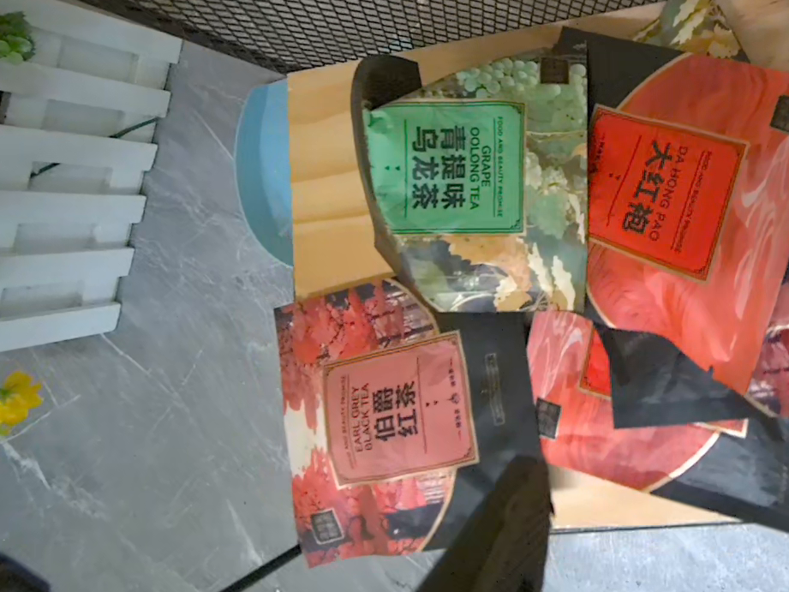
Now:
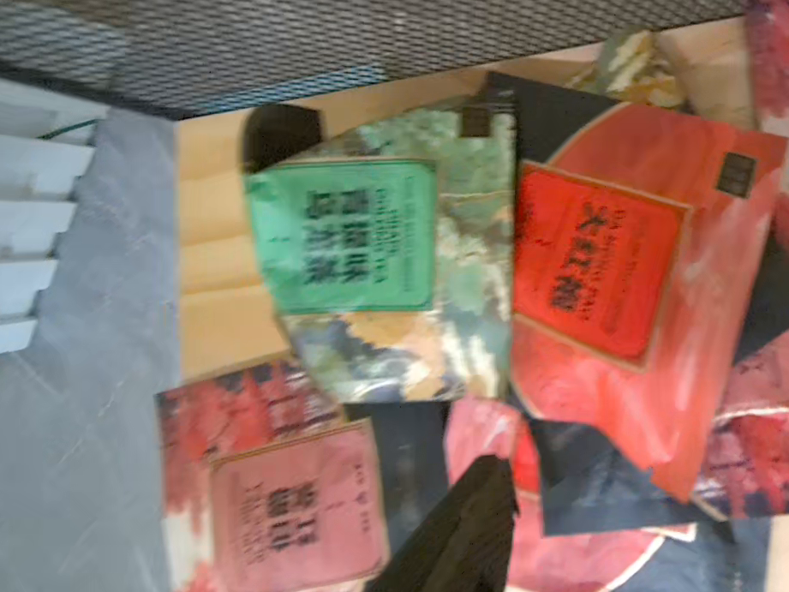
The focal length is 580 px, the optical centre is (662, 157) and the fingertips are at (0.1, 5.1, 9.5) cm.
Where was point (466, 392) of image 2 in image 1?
[548, 305]
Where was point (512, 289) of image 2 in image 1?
[588, 216]
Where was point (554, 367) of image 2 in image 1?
[626, 282]
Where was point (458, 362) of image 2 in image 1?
[542, 279]
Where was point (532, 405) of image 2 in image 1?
[605, 317]
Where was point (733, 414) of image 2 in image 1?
[783, 326]
